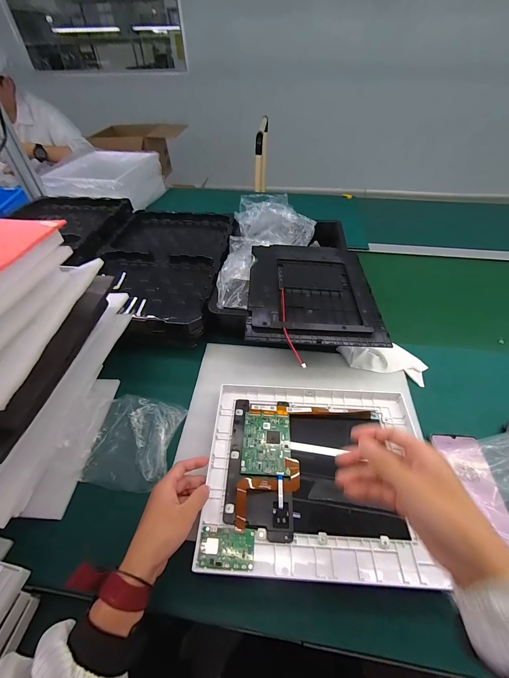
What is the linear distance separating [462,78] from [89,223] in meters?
2.268

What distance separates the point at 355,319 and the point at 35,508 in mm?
556

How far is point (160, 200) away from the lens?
1144 millimetres

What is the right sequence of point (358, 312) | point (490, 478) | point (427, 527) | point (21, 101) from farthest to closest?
point (21, 101), point (358, 312), point (490, 478), point (427, 527)

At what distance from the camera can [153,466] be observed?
42.2 centimetres

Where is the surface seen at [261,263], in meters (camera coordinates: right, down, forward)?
(0.016, -0.160, 0.613)

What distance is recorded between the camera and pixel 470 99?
1.731m

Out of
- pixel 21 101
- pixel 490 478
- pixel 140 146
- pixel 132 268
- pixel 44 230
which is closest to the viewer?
pixel 44 230

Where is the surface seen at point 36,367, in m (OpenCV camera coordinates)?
(-0.222, 0.029, 0.297)

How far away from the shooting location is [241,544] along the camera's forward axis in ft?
1.144

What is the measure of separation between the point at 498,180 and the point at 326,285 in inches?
79.34

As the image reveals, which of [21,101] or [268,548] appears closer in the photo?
[268,548]

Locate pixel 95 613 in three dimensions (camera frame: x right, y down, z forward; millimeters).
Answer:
(-142, 247, 261)

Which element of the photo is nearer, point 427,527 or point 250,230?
point 427,527

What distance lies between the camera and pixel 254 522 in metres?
0.364

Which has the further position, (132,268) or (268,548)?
(132,268)

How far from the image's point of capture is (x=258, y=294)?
0.550 metres

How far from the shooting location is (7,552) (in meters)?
0.355

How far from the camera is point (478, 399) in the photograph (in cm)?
54.1

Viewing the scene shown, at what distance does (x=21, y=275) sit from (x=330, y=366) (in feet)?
1.566

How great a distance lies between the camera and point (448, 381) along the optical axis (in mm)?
578

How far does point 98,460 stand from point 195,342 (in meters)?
0.269

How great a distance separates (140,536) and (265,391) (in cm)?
26.3
